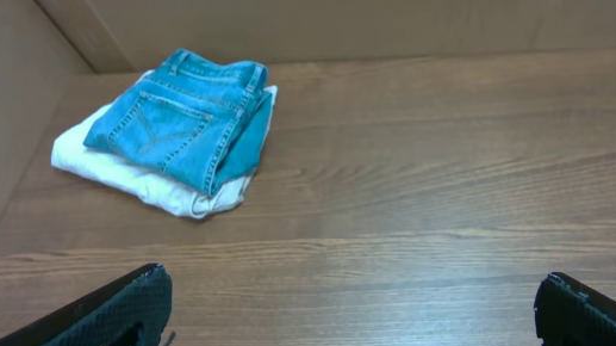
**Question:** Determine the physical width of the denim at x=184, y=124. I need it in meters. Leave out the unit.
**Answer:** 0.240

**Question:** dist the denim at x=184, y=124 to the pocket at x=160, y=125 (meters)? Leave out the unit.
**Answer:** 0.038

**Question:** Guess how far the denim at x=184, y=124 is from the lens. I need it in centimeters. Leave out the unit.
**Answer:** 60.5

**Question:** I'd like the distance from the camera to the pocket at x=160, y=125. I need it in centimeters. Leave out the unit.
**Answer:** 60.5

